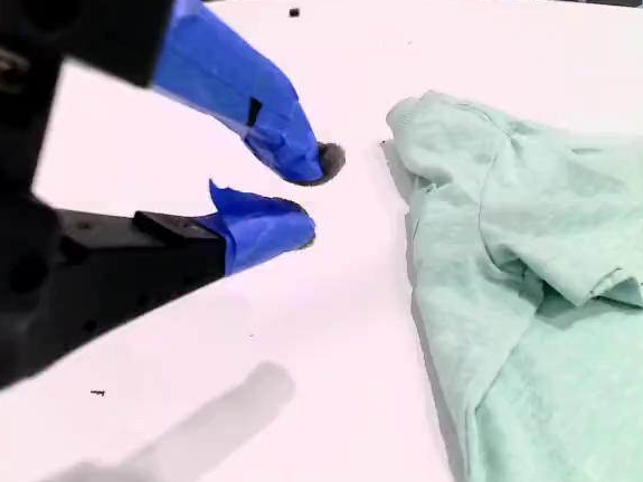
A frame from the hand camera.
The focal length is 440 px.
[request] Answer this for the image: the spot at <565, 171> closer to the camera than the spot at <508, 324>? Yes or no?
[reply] No.
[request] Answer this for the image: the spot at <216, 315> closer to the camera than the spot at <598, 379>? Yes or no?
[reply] No.
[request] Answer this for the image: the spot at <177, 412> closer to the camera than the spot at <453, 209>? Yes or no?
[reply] Yes.
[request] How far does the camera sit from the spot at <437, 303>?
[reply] About 8.3 cm.
